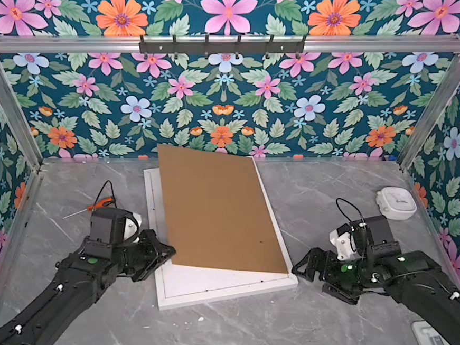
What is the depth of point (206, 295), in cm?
91.8
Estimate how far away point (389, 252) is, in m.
0.664
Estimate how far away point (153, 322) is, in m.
0.902
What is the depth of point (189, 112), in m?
1.124
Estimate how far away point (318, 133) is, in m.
1.185
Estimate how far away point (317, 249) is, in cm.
77.6
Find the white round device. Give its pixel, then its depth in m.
(394, 203), 1.074 m
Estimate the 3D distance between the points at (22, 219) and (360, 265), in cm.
90.9
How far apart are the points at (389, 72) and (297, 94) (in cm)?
24.1
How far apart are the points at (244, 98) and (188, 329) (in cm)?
63.3
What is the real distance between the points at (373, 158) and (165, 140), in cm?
67.3
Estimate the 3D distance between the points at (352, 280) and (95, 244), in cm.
47.2
